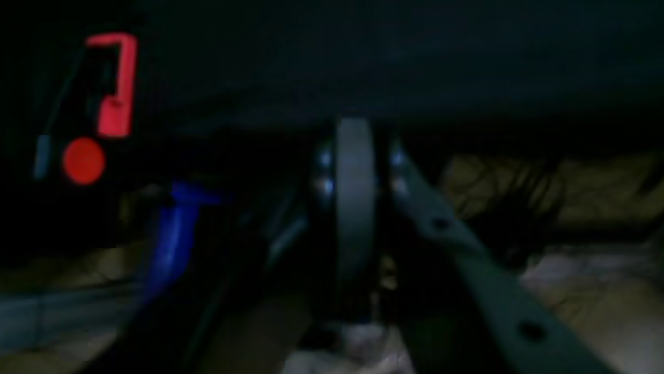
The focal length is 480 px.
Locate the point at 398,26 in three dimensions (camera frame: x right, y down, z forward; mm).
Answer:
(30, -72, 212)

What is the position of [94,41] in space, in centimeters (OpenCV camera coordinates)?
(-12.7, -7.8, 25.8)

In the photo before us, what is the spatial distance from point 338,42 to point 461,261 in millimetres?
167

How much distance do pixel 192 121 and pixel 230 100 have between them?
2.4cm

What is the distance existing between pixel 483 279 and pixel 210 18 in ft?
0.728

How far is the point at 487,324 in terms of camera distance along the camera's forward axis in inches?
2.52

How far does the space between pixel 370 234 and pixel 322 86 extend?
0.138 m

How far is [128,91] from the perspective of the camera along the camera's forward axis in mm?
257

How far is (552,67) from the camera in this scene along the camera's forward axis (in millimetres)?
188

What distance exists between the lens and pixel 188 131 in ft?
0.816

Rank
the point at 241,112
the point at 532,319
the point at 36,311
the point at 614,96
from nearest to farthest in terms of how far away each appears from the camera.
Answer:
the point at 532,319 → the point at 614,96 → the point at 241,112 → the point at 36,311

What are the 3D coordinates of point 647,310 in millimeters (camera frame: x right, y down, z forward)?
(531, 208, 785)

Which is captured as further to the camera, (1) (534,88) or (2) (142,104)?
(2) (142,104)

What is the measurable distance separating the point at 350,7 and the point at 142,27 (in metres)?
0.122

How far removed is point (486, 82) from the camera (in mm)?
197

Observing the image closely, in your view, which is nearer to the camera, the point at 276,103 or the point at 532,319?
the point at 532,319

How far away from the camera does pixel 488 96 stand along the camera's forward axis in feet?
0.646

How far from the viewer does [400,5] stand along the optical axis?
21.2 centimetres

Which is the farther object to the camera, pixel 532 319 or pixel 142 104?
pixel 142 104

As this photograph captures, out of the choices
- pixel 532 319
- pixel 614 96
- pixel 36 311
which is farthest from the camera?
pixel 36 311

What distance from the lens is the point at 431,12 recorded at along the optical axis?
0.207 metres

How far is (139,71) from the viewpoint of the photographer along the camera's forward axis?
0.263 m
